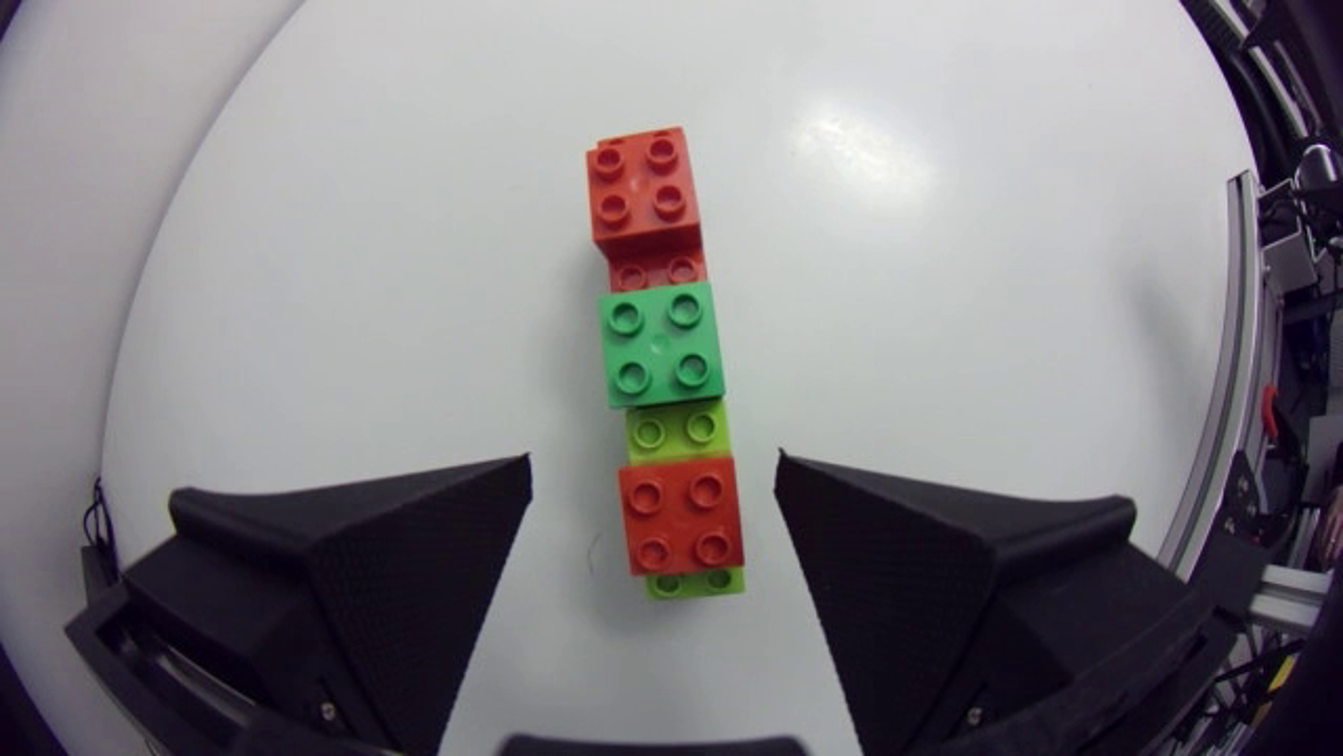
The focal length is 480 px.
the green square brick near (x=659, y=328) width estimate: 3.1cm
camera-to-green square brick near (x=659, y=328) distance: 12.7cm
